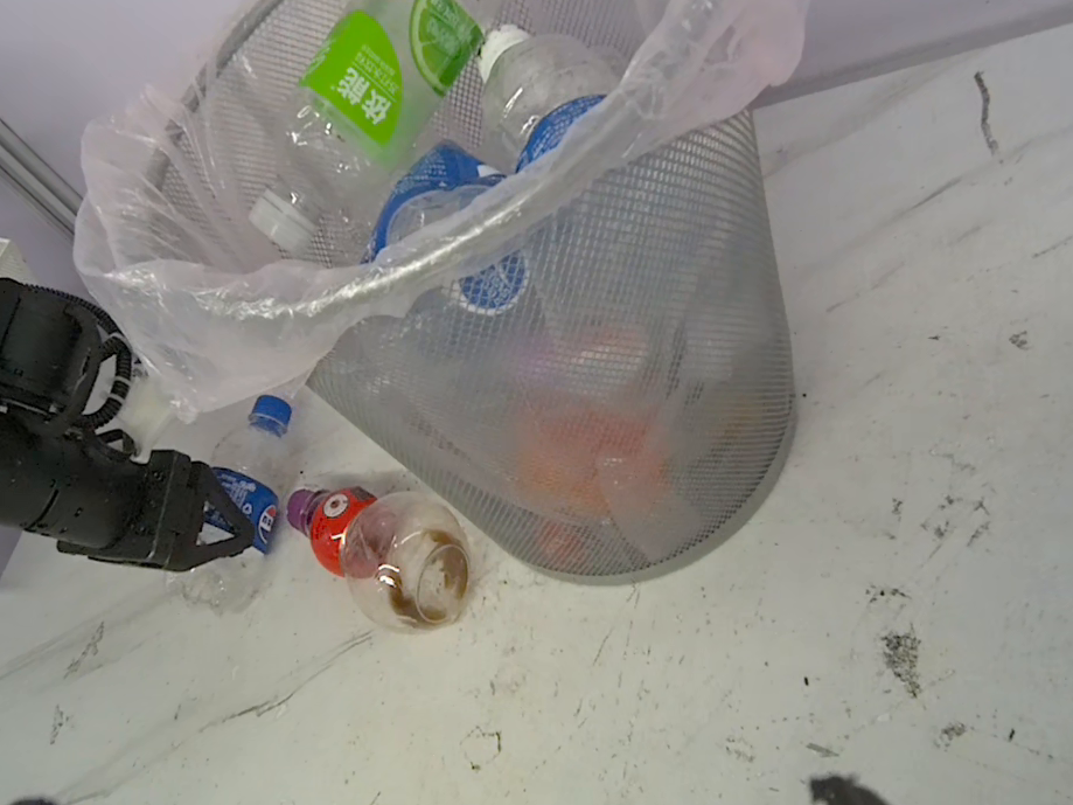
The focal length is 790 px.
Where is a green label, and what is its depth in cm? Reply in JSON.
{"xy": [354, 75], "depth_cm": 37.0}
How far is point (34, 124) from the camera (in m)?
0.83
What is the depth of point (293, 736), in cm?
50.1
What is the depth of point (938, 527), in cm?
38.3
